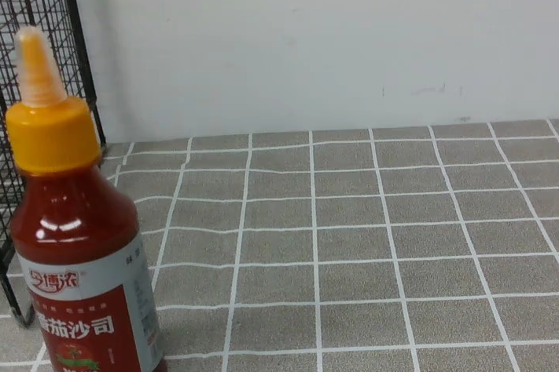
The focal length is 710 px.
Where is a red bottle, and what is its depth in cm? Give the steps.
Position in the image: (75, 225)
Edges: (13, 238), (132, 201)
Apparent size = sqrt((132 - 13)^2 + (238 - 201)^2) = 125 px
Real size ≈ 4.8 cm
Distance = focal length * real size / apparent size = 710 * 4.8 / 125 = 27.3 cm
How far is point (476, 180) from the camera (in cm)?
52.3
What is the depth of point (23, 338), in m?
0.391
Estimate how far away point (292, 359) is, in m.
0.373
